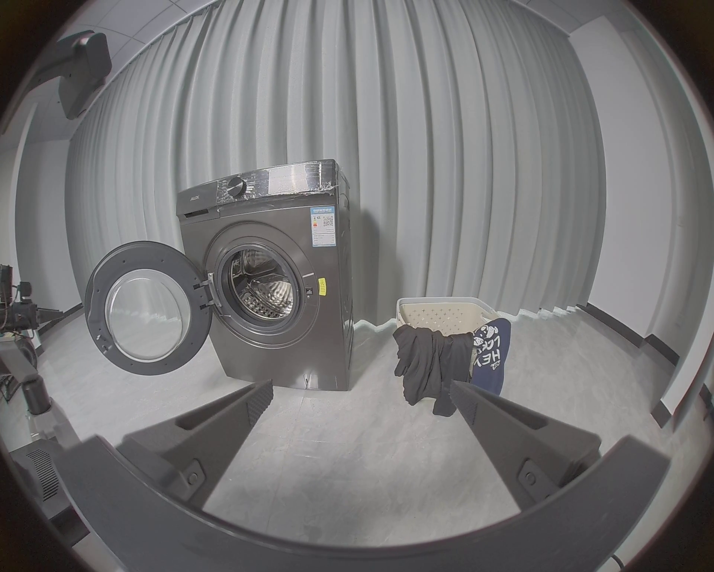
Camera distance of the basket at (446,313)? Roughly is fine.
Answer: Looks like 81 cm.
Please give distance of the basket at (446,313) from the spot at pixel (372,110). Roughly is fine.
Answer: Roughly 110 cm.
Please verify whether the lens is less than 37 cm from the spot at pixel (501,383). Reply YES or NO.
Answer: NO.
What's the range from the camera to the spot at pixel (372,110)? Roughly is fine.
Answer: Somewhere near 81 cm.
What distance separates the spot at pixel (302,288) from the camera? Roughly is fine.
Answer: Approximately 60 cm.
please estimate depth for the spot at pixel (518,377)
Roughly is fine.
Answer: Depth: 72 cm.
